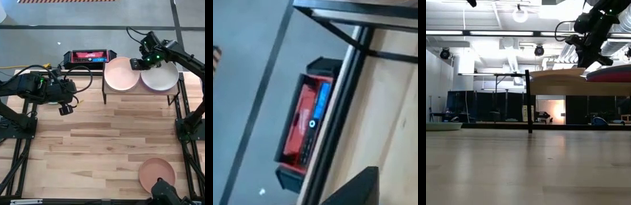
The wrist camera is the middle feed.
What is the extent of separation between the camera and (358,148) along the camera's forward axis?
50.0 centimetres

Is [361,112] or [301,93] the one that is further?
[301,93]

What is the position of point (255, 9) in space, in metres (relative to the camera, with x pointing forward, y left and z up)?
(2.384, 0.398, 0.643)

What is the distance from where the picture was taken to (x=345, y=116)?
0.530 meters

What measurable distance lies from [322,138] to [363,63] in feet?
0.478

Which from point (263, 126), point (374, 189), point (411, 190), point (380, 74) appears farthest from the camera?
point (263, 126)

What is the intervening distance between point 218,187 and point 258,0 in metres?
1.305

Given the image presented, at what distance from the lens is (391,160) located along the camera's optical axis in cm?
45.6

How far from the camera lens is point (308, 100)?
1239mm

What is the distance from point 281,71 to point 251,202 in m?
0.804

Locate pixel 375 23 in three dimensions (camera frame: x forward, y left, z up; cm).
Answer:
(35.4, -6.8, 9.0)

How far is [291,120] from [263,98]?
879mm

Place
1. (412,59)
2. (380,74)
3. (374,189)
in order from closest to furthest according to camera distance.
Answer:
(374,189), (412,59), (380,74)

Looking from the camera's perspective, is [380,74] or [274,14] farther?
[274,14]

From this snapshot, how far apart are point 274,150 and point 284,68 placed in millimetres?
507

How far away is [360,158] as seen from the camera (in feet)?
1.616

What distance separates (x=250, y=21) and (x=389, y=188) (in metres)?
2.126

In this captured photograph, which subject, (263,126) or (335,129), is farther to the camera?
(263,126)

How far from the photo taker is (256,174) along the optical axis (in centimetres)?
194.8

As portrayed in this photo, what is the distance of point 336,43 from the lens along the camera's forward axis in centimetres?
180.1

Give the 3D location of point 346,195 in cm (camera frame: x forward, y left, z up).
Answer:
(8.0, -0.8, -2.4)

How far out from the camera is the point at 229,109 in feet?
7.461

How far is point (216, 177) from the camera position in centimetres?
217.5
